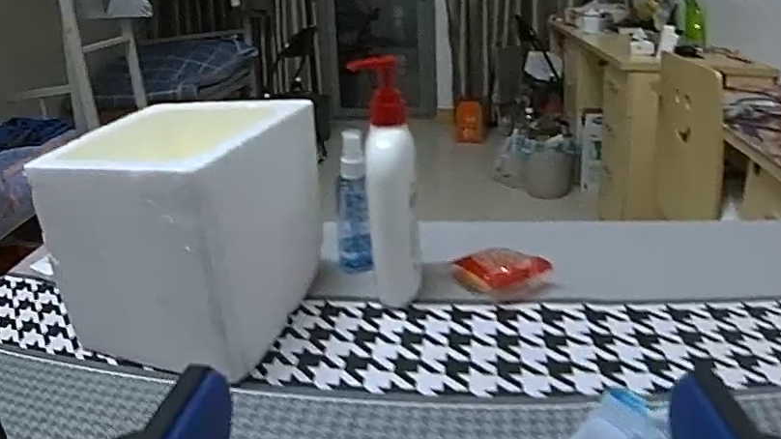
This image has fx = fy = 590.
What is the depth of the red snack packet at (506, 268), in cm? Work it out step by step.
Physical size ≈ 8.0 cm
Endpoints: (456, 278), (548, 260)
Apparent size = √((548 − 456)² + (278 − 260)²) = 94 px
Depth = focal length × physical size / apparent size = 590 × 8.0 / 94 = 50.2 cm
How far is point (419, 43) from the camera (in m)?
3.987
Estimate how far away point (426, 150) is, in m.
3.451
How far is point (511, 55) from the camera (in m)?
3.374
